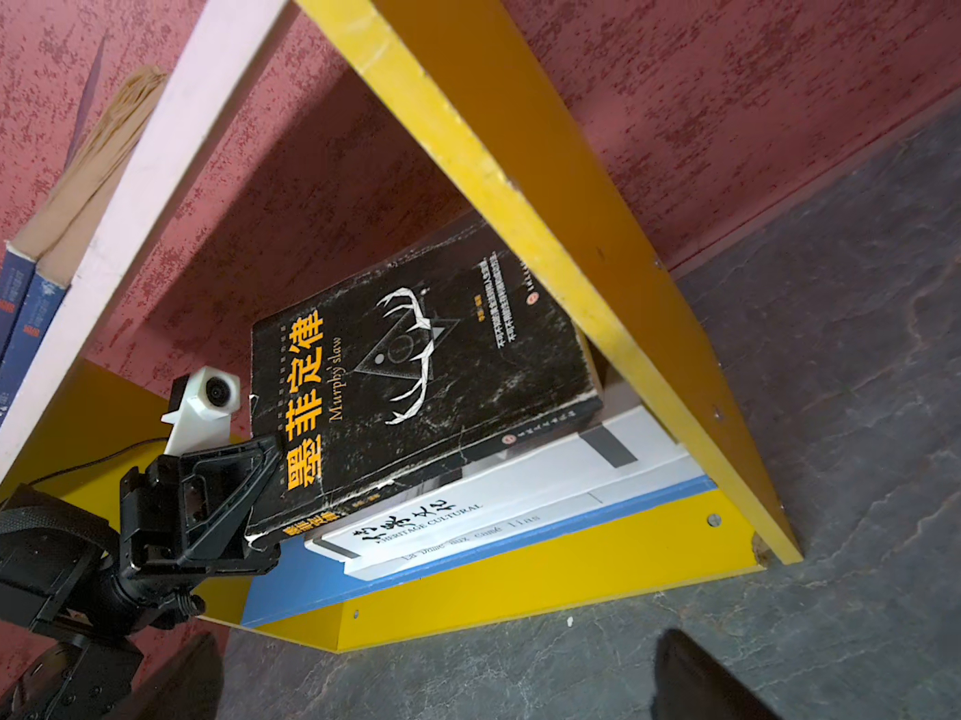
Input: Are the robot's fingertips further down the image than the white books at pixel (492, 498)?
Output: yes
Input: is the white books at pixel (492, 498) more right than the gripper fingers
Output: yes
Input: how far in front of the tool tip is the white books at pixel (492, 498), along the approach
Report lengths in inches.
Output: approx. 6.1 in
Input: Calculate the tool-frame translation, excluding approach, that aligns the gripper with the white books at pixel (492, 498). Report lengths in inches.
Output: 1.4 in right / 3.1 in down
